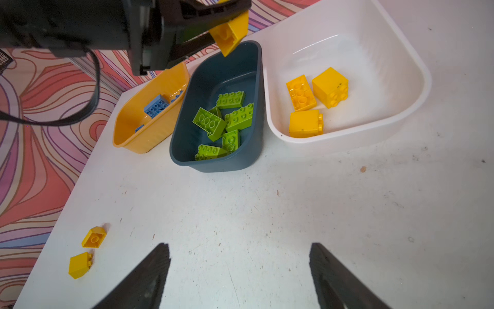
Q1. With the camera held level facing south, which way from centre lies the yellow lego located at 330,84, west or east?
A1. west

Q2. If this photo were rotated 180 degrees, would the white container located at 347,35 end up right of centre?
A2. no

